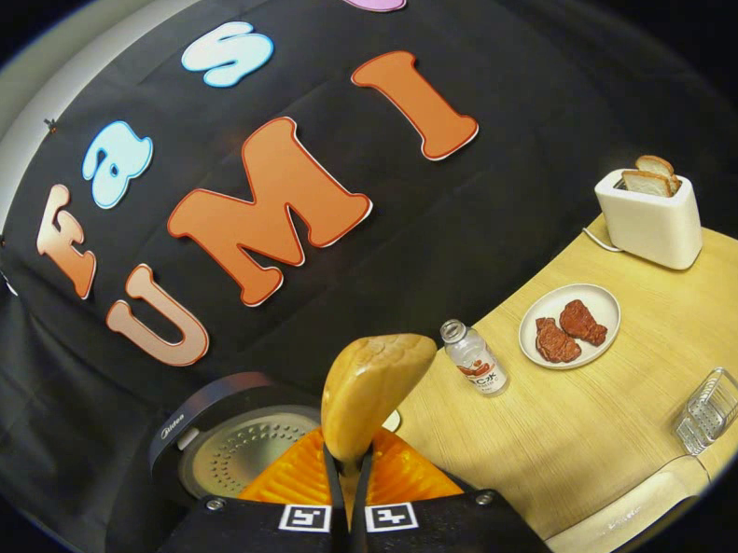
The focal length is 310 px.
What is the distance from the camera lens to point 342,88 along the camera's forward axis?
0.491m

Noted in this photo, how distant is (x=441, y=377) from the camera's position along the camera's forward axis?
620 mm

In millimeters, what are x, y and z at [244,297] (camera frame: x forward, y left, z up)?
(626, 278, -53)

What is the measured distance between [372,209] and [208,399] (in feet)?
1.619

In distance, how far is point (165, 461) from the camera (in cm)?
16.0

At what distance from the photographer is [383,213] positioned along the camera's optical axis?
591 millimetres

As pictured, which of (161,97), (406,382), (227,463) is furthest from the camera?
(161,97)

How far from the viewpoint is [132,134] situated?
0.472 m

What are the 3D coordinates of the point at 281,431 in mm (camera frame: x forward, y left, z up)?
(238, 81, -166)

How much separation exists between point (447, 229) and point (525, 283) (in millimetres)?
276

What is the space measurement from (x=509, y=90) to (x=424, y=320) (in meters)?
0.678

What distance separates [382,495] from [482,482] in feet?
1.371

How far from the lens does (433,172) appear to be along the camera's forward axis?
0.573 metres

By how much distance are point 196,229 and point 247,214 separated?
12.7 centimetres

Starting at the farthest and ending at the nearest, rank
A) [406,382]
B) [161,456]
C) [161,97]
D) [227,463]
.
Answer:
[161,97]
[227,463]
[161,456]
[406,382]

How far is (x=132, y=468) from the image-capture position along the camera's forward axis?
481 mm

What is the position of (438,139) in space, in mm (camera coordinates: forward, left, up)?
(547, -148, 323)

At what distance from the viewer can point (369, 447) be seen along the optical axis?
0.104 metres

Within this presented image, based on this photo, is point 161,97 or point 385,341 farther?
point 161,97

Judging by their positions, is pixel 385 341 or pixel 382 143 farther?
pixel 382 143

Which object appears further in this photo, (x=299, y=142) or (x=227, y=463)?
(x=299, y=142)

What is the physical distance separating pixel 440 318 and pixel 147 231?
75.1 centimetres

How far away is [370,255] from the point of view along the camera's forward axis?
0.620 metres
